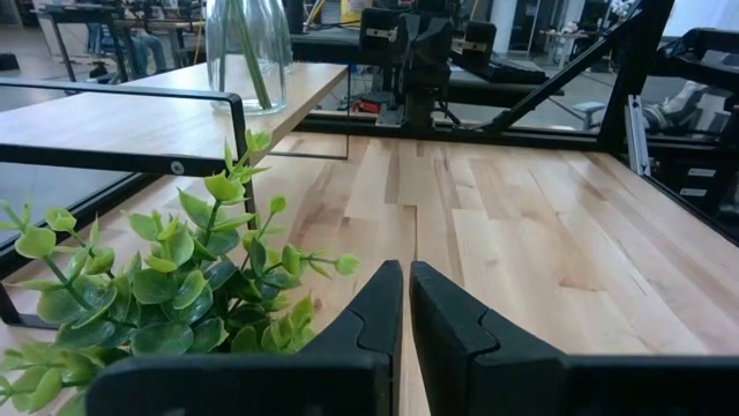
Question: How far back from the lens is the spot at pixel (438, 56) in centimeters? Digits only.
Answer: 52.9

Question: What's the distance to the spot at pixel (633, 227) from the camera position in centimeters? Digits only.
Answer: 48.3

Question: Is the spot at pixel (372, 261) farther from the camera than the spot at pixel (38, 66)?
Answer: No.

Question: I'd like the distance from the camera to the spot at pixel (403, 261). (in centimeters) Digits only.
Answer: 38.2

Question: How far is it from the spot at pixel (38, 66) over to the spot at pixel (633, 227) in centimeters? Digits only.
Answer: 490.8

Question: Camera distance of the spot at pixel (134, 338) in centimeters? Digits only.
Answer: 12.4

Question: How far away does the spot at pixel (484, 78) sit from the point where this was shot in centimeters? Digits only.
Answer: 103.2

